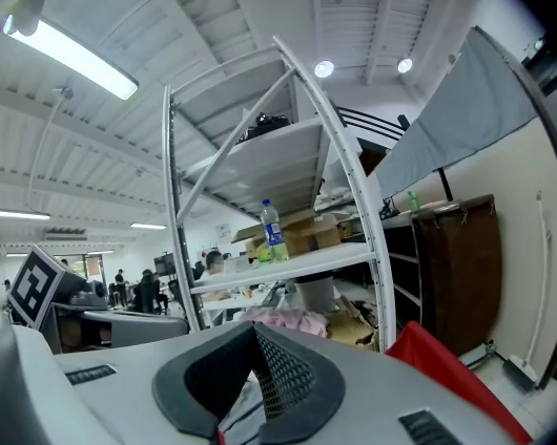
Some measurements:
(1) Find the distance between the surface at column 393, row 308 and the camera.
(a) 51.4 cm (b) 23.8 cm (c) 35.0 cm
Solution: c
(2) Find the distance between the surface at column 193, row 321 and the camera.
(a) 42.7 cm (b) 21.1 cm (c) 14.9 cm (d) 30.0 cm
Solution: a
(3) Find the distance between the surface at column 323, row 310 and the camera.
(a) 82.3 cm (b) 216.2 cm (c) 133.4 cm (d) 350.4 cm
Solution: a
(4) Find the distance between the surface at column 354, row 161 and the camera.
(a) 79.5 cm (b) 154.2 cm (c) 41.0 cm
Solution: c
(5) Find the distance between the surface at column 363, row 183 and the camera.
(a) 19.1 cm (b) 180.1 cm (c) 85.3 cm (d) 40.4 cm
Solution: d
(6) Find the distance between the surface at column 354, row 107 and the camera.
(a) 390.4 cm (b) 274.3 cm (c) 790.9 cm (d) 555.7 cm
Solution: a
